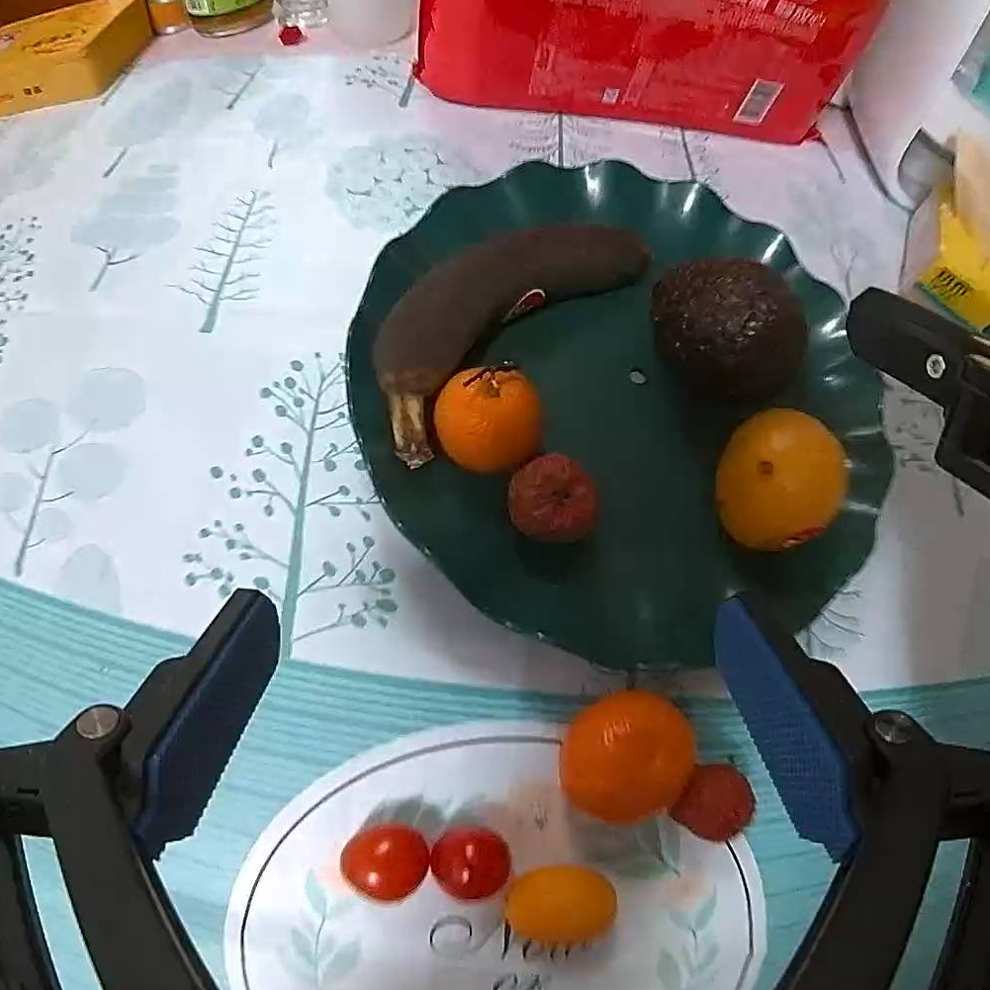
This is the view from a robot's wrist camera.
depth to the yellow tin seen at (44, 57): 29.4 cm
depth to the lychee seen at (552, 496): 20.3 cm
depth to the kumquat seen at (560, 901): 14.8 cm
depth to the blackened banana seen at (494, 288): 23.4 cm
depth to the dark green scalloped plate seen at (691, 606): 20.9 cm
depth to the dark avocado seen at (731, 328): 21.4 cm
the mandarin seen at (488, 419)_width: 3.9 cm
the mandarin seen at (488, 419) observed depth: 20.8 cm
